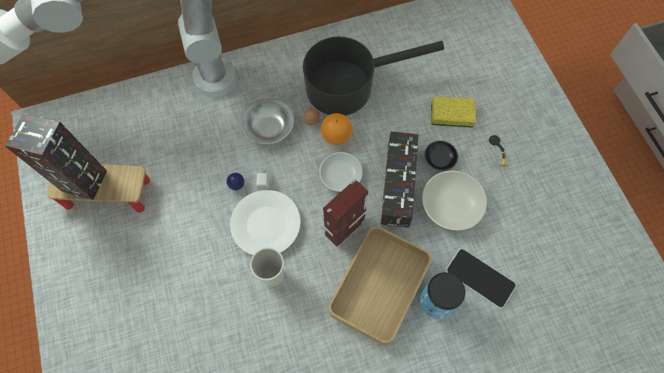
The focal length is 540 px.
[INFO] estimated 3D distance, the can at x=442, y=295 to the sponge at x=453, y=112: 0.47 m
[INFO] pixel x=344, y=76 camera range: 1.37 m
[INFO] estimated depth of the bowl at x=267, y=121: 1.32 m
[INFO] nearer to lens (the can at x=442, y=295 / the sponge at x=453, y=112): The can
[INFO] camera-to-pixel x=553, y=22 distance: 2.24 m
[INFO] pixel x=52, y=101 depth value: 1.36 m
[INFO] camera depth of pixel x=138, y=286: 1.17 m
